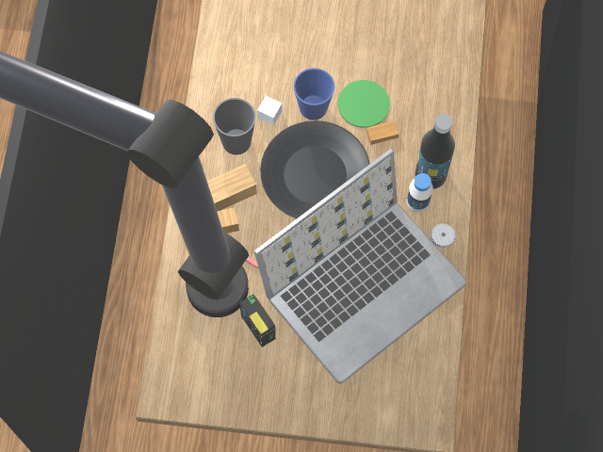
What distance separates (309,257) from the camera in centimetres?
242.4

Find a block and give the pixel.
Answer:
[382,132]

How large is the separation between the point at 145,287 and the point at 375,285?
3.292 feet

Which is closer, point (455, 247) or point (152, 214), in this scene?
point (455, 247)

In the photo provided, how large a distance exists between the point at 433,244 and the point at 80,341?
94.9 cm

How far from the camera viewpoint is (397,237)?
2483 millimetres

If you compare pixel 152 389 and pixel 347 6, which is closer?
pixel 152 389

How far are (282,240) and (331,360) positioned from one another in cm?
24.9

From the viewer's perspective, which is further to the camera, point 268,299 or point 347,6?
point 347,6

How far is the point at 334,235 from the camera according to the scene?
7.966 ft

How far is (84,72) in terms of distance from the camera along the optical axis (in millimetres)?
2760

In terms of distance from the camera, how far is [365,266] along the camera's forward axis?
2.46m

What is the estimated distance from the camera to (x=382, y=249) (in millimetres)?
2475

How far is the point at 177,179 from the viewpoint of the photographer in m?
1.90

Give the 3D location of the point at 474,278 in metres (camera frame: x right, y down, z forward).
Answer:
(0.425, 0.128, 3.324)

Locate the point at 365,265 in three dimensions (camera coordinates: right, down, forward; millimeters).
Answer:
(116, 71, 2464)

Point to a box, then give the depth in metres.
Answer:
[257, 320], 2.348 metres

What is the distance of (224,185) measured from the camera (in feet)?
8.15

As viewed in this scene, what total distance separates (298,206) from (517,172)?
3.537ft
